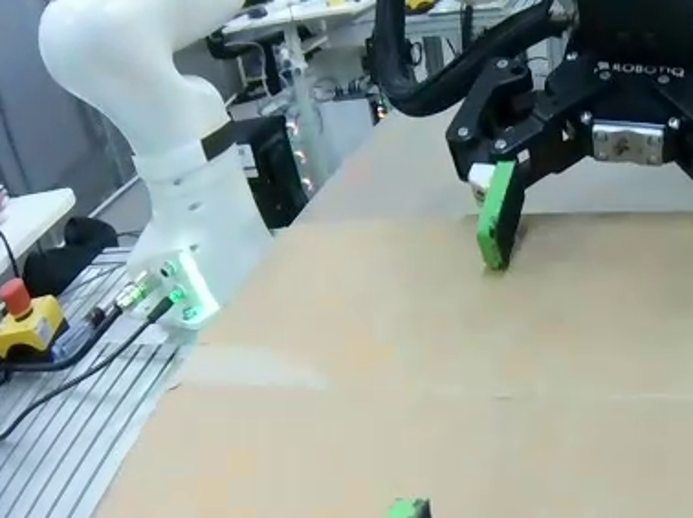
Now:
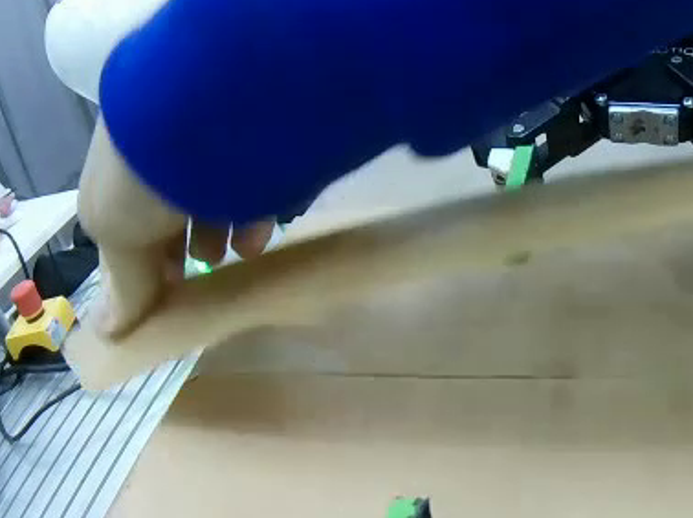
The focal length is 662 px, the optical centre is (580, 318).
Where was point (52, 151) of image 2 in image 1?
[45, 149]
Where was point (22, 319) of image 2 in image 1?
[11, 317]
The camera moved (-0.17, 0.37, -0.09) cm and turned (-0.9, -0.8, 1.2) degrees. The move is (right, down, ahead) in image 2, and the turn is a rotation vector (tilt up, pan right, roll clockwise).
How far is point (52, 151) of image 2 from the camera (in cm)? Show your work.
Same point in image 1: (45, 149)
Lens distortion: too large to triangulate
Depth: about 257.9 cm
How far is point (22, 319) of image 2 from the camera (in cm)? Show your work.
Same point in image 1: (11, 317)
Lens distortion: too large to triangulate
Depth: about 60.5 cm
